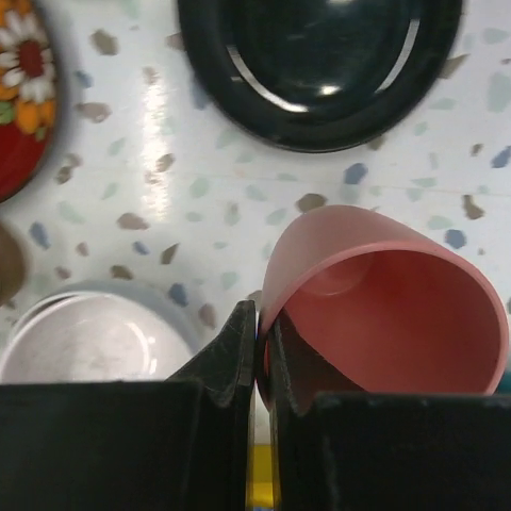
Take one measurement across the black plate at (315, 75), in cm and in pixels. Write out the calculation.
True size ≈ 13.0 cm
Opposite edges: (198, 76), (437, 76)
Size in pixels = 437 - 198 = 239 px
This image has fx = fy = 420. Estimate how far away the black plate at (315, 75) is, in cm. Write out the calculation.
Distance = focal length · true size / size in pixels = 420 · 13.0 / 239 = 22.8 cm
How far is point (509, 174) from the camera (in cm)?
26.2
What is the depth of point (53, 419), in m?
0.032
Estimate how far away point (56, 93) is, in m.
0.236
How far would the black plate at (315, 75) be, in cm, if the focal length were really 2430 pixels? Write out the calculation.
Distance = focal length · true size / size in pixels = 2430 · 13.0 / 239 = 132.2 cm
